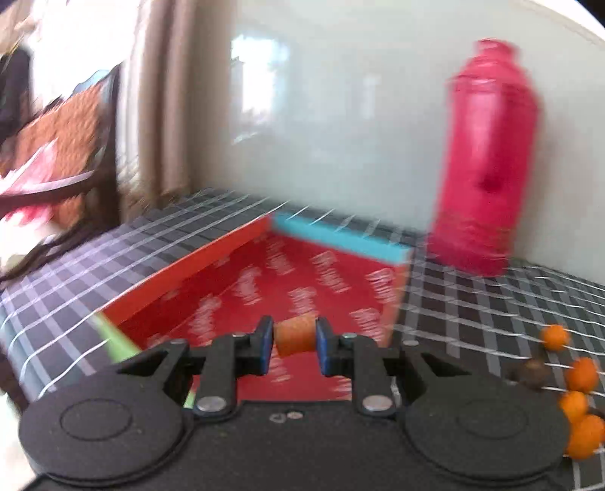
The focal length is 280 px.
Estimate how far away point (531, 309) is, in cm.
26.9
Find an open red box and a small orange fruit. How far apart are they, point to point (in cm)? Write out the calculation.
Open red box: at (310, 279), depth ≈ 30.9 cm
Small orange fruit: at (296, 335), depth ≈ 12.3 cm
Offset across the image ≈ 1.9 cm
Depth offset = 30.9 − 12.3 = 18.6 cm
Total distance = √(offset across the image² + depth offset²) = √(1.9² + 18.6²) = 18.7 cm
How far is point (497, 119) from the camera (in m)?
0.246
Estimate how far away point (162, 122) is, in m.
0.534
